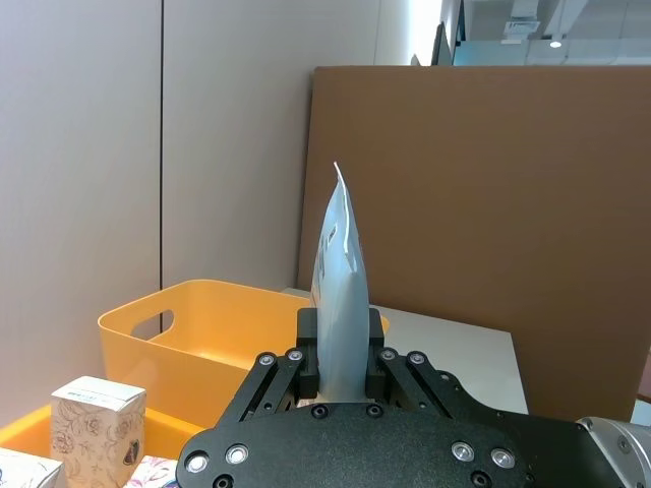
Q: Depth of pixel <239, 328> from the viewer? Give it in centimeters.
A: 58.9 centimeters.
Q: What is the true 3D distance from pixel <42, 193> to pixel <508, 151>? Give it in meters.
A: 0.748 meters.
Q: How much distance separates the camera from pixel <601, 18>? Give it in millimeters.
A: 3174 millimeters.
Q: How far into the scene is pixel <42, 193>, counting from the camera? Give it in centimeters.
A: 38.0 centimeters.
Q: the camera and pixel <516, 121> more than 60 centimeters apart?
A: Yep.
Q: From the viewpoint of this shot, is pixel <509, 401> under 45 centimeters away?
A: Nope.
